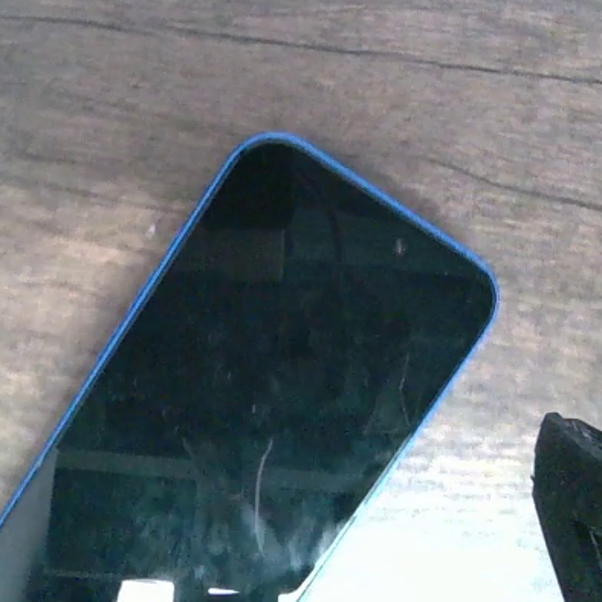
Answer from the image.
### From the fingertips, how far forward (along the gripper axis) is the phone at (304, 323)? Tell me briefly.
4.4 centimeters along the approach axis.

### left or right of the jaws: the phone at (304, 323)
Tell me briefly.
Pretty sure it's right.

